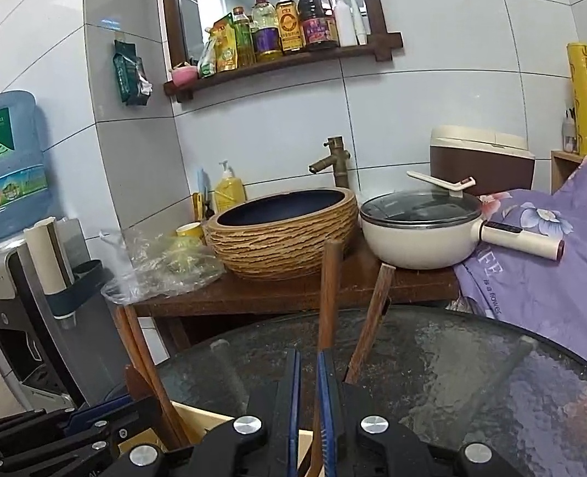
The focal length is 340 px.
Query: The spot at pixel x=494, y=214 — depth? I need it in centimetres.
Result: About 64.3 cm from the camera.
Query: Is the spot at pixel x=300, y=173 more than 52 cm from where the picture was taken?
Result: yes
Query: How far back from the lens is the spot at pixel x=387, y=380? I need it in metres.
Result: Roughly 0.413 m.
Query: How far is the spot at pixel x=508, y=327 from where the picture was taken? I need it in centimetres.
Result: Roughly 44.4 cm.
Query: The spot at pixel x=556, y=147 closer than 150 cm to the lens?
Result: yes
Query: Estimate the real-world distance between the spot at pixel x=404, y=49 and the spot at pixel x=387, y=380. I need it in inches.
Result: Just about 37.2 in.
